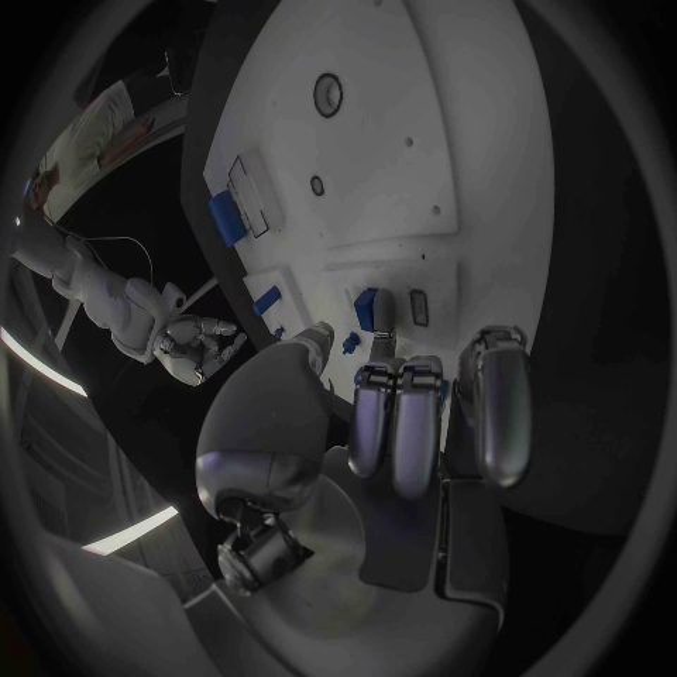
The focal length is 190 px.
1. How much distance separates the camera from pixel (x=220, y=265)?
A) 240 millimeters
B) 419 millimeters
B) 419 millimeters
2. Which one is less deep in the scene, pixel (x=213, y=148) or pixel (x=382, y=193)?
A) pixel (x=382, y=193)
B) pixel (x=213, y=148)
A) pixel (x=382, y=193)
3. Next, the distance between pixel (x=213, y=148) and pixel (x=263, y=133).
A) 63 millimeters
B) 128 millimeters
B) 128 millimeters
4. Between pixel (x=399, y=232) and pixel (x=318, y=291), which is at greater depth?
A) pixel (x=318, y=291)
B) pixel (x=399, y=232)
A) pixel (x=318, y=291)
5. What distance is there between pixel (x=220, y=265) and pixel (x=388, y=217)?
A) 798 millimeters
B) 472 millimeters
B) 472 millimeters
